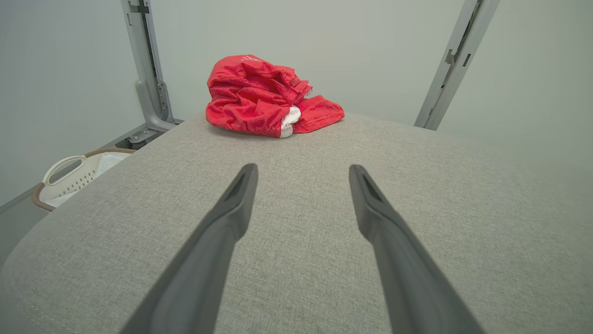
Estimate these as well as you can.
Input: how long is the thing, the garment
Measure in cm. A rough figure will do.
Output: 25 cm
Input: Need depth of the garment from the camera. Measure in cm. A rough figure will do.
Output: 36 cm
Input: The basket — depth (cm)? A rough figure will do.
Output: 60 cm
